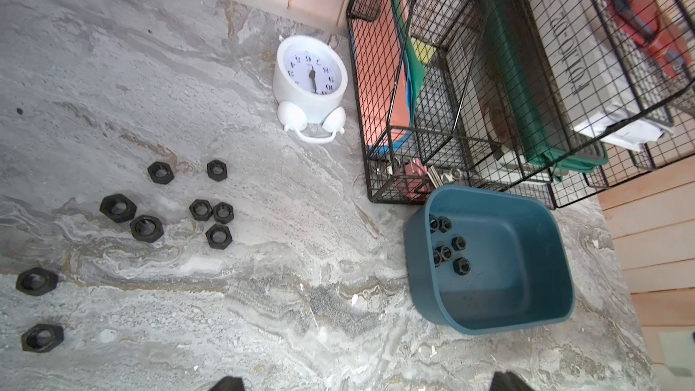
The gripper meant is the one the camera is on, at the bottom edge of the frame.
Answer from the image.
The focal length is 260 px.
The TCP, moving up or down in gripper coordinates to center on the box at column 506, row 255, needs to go 12.6 cm down.
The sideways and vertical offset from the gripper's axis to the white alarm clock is 6.9 cm to the left and 9.9 cm up.
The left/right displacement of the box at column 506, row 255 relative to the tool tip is 21.9 cm to the right.
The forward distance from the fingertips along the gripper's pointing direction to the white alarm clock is 30.0 cm.
